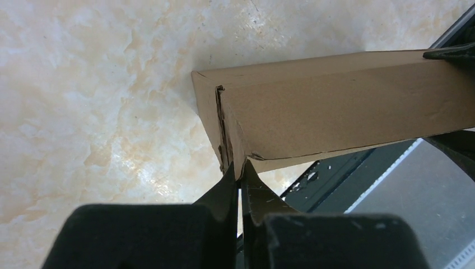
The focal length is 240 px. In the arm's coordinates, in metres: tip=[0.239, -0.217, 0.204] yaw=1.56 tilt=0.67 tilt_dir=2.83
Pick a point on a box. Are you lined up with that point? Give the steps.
Box: pixel (290, 112)
Where the gripper would land, going straight down: (208, 116)
Error right in the image ≈ 0.025 m
Error up in the image ≈ 0.034 m
Image right, in the arm's axes = (cos(yaw), sin(yaw)) = (cos(1.56), sin(1.56)) = (0.011, 1.000)
Image up, in the arm's axes = (-sin(yaw), cos(yaw)) = (-1.000, 0.011)
Move = error right × image right + error up × image up = 0.025 × (0.011, 1.000) + 0.034 × (-1.000, 0.011) = (-0.034, 0.025) m
New position = tip + move = (0.239, -0.217) + (-0.034, 0.025) = (0.205, -0.192) m
Length of the move = √((-0.034)² + 0.025²) = 0.042 m
Lined up (within 0.02 m)? 0.042 ≥ 0.02, so no
